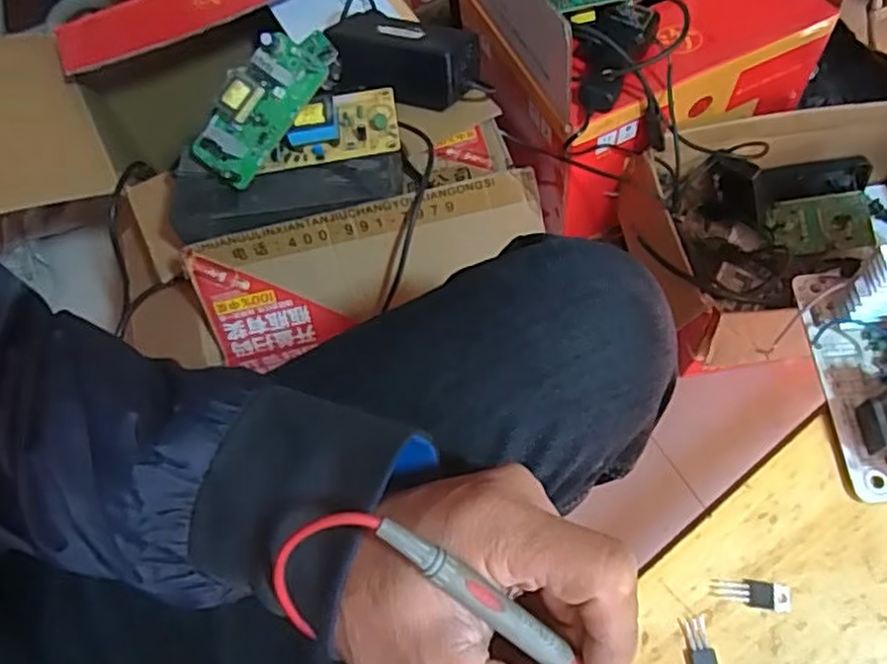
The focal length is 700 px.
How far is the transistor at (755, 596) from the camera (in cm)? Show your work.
Edge pixels: (709, 589), (791, 600)
Real span: about 3.4 cm
Span in pixels = sqrt((791 - 709)^2 + (600 - 589)^2) = 83 px
Distance from the camera = focal length * real span / span in pixels = 700 * 3.4 / 83 = 28.7 cm
